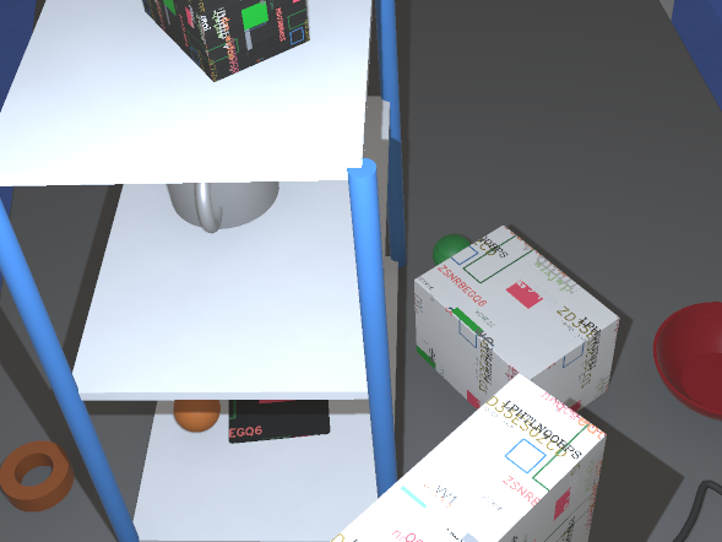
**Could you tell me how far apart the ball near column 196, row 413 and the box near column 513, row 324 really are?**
Approx. 269 mm.

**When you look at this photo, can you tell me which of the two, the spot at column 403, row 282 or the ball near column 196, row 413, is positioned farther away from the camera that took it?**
The spot at column 403, row 282.

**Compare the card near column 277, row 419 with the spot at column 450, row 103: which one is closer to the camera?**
The card near column 277, row 419.

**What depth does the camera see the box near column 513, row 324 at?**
Approx. 889 mm.

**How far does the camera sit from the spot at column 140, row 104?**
Approx. 626 mm.

